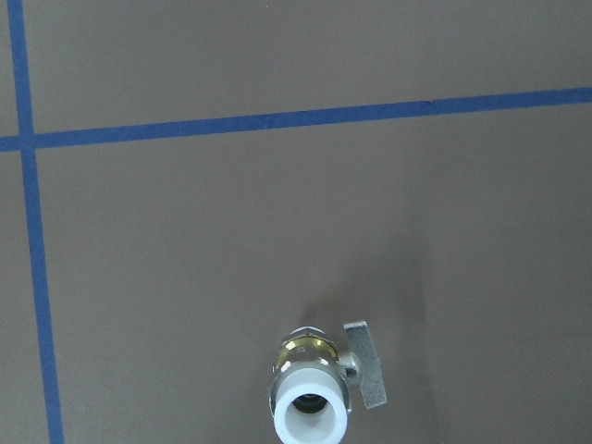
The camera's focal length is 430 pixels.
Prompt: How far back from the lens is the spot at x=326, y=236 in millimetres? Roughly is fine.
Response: 288 millimeters.

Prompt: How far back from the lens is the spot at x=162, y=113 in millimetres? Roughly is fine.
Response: 285 millimeters.

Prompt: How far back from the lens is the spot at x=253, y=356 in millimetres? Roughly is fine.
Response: 291 millimeters.

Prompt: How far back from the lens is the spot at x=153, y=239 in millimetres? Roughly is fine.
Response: 289 millimeters.

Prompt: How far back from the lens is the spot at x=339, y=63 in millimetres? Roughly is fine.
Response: 283 millimeters.

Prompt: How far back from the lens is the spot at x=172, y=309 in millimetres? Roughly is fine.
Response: 291 millimeters.

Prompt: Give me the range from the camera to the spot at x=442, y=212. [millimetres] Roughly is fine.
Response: 286 millimeters.

